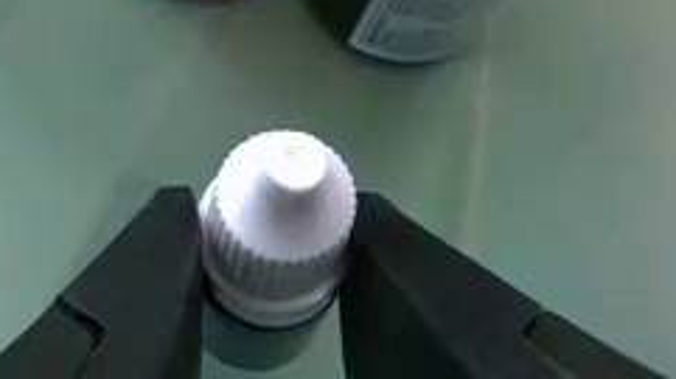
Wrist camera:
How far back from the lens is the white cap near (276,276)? 9.2 centimeters
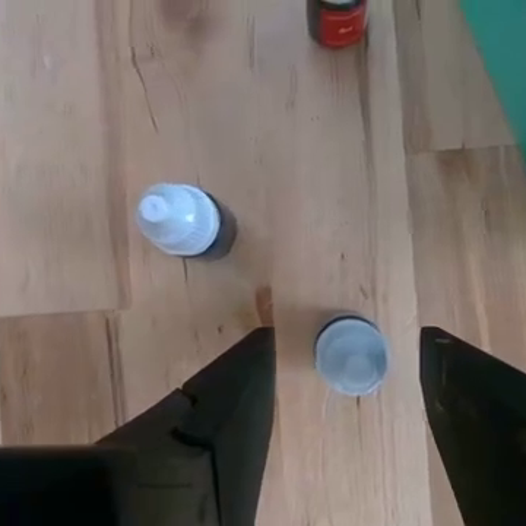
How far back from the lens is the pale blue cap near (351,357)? 10.5 centimeters
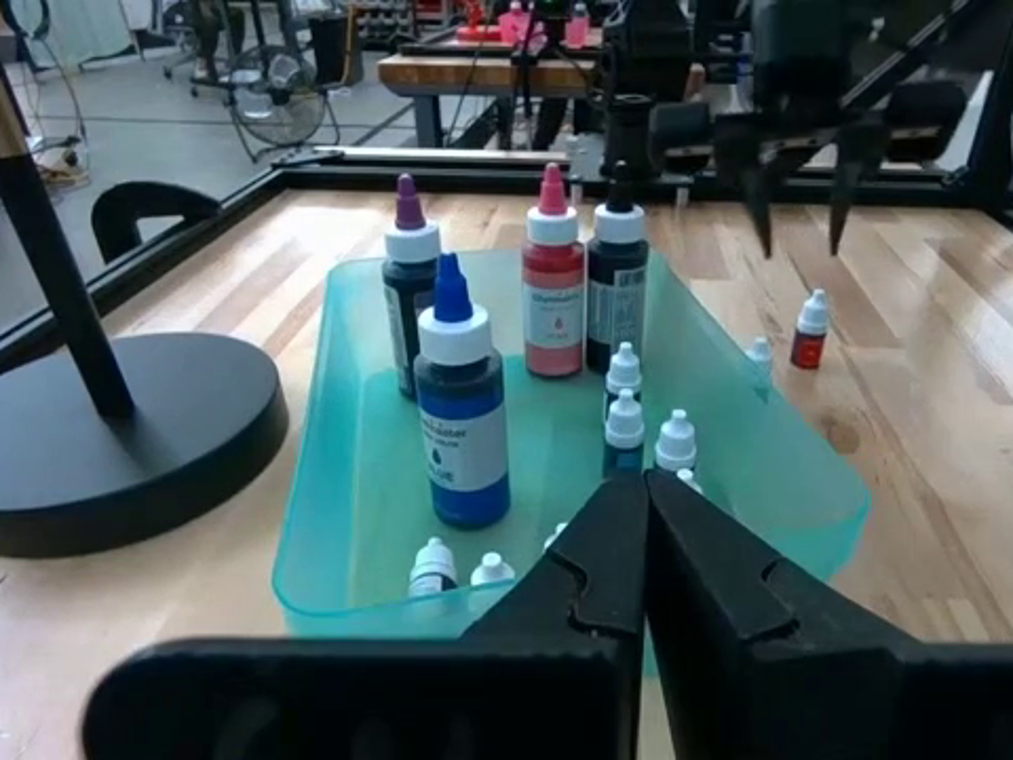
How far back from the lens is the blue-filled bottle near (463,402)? 25.7 centimeters
